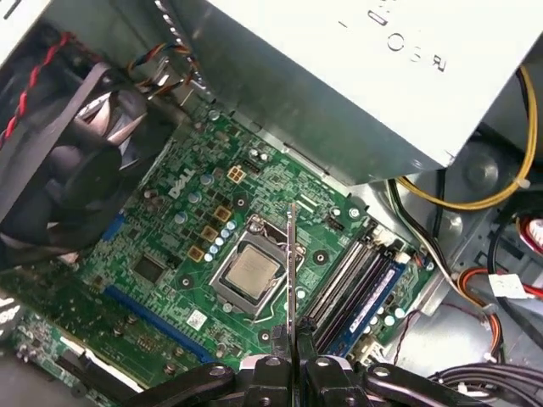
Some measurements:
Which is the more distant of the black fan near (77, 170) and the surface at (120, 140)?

The surface at (120, 140).

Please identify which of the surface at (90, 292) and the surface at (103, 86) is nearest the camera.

The surface at (103, 86).

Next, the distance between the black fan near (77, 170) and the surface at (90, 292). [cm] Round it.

Around 13cm.

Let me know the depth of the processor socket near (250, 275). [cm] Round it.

Around 26cm.

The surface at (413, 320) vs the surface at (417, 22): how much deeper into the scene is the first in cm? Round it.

Around 16cm.

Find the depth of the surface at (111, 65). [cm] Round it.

Around 17cm.

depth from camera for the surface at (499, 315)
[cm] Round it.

Around 25cm.

